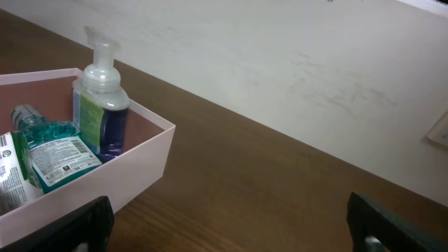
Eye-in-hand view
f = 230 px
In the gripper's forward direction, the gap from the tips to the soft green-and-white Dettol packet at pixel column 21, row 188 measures 8.8 cm.
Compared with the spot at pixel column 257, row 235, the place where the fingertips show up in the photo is higher.
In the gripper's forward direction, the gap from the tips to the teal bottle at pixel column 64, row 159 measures 14.3 cm.
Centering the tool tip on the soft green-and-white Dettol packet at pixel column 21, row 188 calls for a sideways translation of 18.1 cm to the left.
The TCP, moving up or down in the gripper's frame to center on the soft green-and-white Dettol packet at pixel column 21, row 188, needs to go 6.5 cm down.
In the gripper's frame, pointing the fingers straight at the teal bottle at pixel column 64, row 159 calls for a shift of 17.9 cm to the left and 7.1 cm down.
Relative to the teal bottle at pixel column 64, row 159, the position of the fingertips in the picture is lower.
